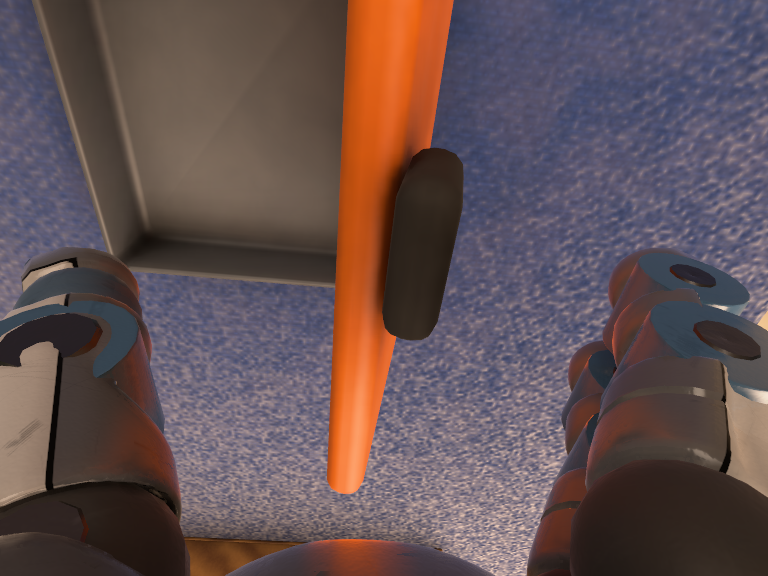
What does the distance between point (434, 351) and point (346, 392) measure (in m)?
0.23

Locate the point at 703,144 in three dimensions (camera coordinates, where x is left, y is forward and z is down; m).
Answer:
(-0.186, 0.243, -0.084)

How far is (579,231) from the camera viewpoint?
27.4 cm

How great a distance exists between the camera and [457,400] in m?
0.36

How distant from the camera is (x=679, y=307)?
7.7cm

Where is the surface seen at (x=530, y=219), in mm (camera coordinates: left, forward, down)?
(-94, 269, -44)

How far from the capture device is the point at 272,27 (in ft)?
0.68

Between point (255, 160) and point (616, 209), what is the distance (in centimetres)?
22.5

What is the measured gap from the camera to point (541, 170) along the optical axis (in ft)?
0.82

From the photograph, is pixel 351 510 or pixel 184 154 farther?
pixel 351 510

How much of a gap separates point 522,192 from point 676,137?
8.9cm

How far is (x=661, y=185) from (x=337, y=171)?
0.20m

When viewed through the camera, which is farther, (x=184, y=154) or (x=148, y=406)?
(x=184, y=154)

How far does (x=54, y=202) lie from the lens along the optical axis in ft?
0.86

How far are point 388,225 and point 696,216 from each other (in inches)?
10.83

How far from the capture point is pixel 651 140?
0.24 m

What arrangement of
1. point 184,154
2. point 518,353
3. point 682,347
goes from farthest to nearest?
point 518,353
point 184,154
point 682,347

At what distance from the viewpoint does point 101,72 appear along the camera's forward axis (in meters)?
0.21

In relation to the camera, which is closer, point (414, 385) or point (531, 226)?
point (531, 226)

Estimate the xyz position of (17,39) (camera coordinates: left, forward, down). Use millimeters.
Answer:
(187, 213, -127)

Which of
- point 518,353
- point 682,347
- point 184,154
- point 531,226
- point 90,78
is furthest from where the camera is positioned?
point 518,353

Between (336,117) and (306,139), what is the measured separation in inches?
0.84

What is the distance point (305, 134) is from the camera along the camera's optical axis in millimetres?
235
